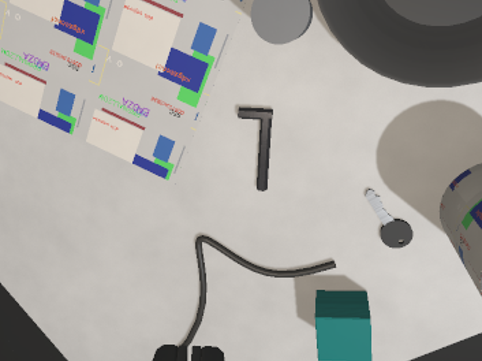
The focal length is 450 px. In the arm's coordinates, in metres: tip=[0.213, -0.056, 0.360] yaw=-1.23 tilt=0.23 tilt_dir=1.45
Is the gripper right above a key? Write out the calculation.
Key: pixel (391, 224)
Going straight down, the gripper lands at: (285, 122)
Error right in the image ≈ 0.087 m
Error up in the image ≈ -0.073 m
Image right, in the arm's axes = (cos(yaw), sin(yaw)) = (cos(-1.23), sin(-1.23)) = (0.334, -0.942)
Image up, in the arm's axes = (-sin(yaw), cos(yaw)) = (0.942, 0.334)
Move = error right × image right + error up × image up = 0.087 × (0.334, -0.942) + (-0.073) × (0.942, 0.334) = (-0.040, -0.106) m
Goal = tip + move = (0.213, -0.056) + (-0.040, -0.106) = (0.173, -0.162) m
Length of the move = √((-0.040)² + (-0.106)²) = 0.113 m
Lined up (within 0.02 m)? 0.113 ≥ 0.02, so no
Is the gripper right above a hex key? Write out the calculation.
Hex key: pixel (264, 141)
Going straight down, the gripper lands at: (285, 122)
Error right in the image ≈ -0.014 m
Error up in the image ≈ -0.014 m
Image right, in the arm's axes = (cos(yaw), sin(yaw)) = (cos(-1.23), sin(-1.23)) = (0.334, -0.942)
Image up, in the arm's axes = (-sin(yaw), cos(yaw)) = (0.942, 0.334)
Move = error right × image right + error up × image up = -0.014 × (0.334, -0.942) + (-0.014) × (0.942, 0.334) = (-0.018, 0.009) m
Goal = tip + move = (0.213, -0.056) + (-0.018, 0.009) = (0.195, -0.047) m
Length of the move = √((-0.018)² + 0.009²) = 0.02012 m
Lined up (within 0.02 m)? 0.02012 ≥ 0.02, so no
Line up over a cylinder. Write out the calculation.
Cylinder: pixel (281, 12)
Going straight down, the gripper lands at: (285, 122)
Error right in the image ≈ -0.004 m
Error up in the image ≈ 0.077 m
Image right, in the arm's axes = (cos(yaw), sin(yaw)) = (cos(-1.23), sin(-1.23)) = (0.334, -0.942)
Image up, in the arm's axes = (-sin(yaw), cos(yaw)) = (0.942, 0.334)
Move = error right × image right + error up × image up = -0.004 × (0.334, -0.942) + 0.077 × (0.942, 0.334) = (0.071, 0.029) m
Goal = tip + move = (0.213, -0.056) + (0.071, 0.029) = (0.284, -0.027) m
Length of the move = √(0.071² + 0.029²) = 0.077 m
Lined up to begin with (within 0.02 m)? 0.077 ≥ 0.02, so no
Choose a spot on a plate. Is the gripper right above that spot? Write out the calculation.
Plate: pixel (438, 3)
Going straight down, the gripper lands at: (285, 122)
Error right in the image ≈ 0.093 m
Error up in the image ≈ 0.085 m
Image right, in the arm's axes = (cos(yaw), sin(yaw)) = (cos(-1.23), sin(-1.23)) = (0.334, -0.942)
Image up, in the arm's axes = (-sin(yaw), cos(yaw)) = (0.942, 0.334)
Move = error right × image right + error up × image up = 0.093 × (0.334, -0.942) + 0.085 × (0.942, 0.334) = (0.111, -0.059) m
Goal = tip + move = (0.213, -0.056) + (0.111, -0.059) = (0.324, -0.115) m
Length of the move = √(0.111² + (-0.059)²) = 0.126 m
Lined up (within 0.02 m)? 0.126 ≥ 0.02, so no
